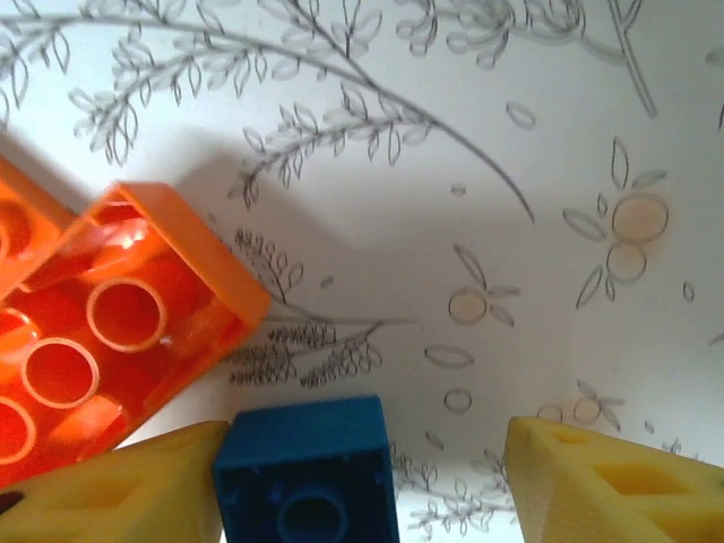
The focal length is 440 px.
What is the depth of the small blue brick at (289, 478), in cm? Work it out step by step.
True span ≈ 3.2 cm
Opposite edges: (215, 486), (392, 468)
Apparent span = √((392 − 215)² + (486 − 468)²) = 178 px
Depth = focal length × true span ÷ apparent span = 440 × 3.2 ÷ 178 = 7.9 cm
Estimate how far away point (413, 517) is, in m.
0.11
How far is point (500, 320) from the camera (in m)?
0.10
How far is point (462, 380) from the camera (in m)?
0.10
